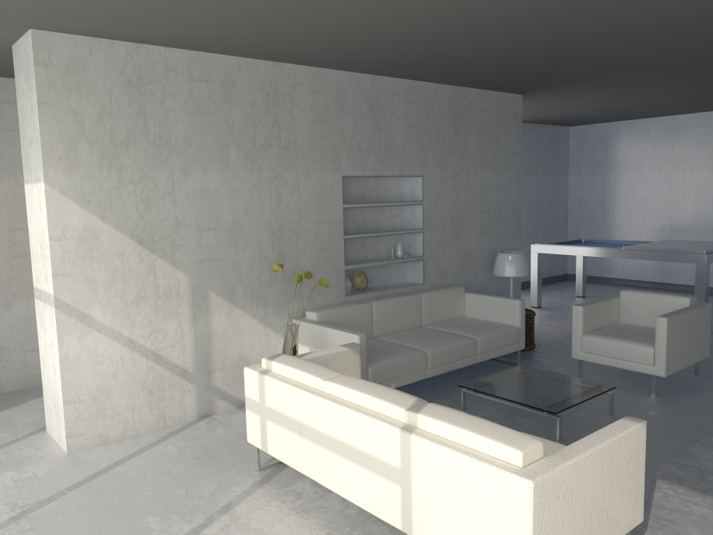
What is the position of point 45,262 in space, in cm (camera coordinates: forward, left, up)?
(372, 187, 3)

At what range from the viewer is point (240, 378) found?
4518mm

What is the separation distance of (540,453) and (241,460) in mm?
2011

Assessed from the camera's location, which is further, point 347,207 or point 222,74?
point 347,207

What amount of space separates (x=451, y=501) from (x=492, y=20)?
8.67 feet

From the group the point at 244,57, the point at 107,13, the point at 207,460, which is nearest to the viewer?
the point at 107,13

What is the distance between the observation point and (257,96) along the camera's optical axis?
174 inches

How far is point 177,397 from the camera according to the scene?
4.21 meters

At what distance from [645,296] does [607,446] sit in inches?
125

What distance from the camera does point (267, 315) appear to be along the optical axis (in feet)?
15.2

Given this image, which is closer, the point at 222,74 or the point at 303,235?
the point at 222,74

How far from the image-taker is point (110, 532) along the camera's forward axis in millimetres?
2870

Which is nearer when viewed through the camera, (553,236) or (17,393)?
(17,393)

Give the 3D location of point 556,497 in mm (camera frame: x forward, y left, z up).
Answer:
(2109, -684, -784)

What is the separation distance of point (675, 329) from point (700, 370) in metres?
0.89

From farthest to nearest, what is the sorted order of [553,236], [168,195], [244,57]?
1. [553,236]
2. [244,57]
3. [168,195]

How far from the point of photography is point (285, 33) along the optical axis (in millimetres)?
3723

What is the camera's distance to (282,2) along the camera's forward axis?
3.11 meters

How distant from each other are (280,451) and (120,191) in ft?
6.26

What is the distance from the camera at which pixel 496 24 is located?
364cm

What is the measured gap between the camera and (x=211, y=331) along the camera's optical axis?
4.34 meters

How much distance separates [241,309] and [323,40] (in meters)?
1.94

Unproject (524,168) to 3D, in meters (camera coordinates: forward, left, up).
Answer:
(9.25, -2.52, 1.48)
